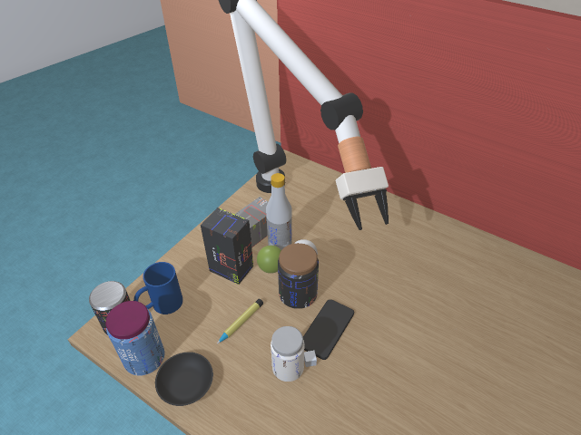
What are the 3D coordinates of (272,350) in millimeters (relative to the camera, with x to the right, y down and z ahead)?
(-33, 252, 915)

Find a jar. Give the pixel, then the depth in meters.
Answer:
[135,337], 0.892 meters

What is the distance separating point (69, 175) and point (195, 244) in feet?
5.481

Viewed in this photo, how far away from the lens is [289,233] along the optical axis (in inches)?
45.72

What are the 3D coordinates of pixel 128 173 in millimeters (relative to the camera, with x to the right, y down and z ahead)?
(-868, -236, 2593)

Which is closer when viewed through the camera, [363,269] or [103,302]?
[103,302]

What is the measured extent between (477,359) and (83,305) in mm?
1584

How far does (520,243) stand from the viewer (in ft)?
3.997

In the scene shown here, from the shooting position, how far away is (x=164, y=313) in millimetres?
1082

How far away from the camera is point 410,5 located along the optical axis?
3.347 feet

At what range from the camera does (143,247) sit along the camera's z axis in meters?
2.211

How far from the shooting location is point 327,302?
1.095 m

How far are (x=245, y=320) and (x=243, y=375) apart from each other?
0.410ft

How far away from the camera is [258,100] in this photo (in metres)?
1.222

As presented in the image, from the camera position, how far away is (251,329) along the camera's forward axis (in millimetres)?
1056

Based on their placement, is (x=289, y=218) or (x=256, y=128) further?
(x=256, y=128)

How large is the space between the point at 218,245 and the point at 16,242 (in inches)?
63.41

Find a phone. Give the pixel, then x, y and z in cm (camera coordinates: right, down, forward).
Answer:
(327, 328), at (8.0, 24.1, 104.6)

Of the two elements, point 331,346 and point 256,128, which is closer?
point 331,346

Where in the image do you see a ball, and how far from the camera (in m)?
[269, 258], 1.121 m
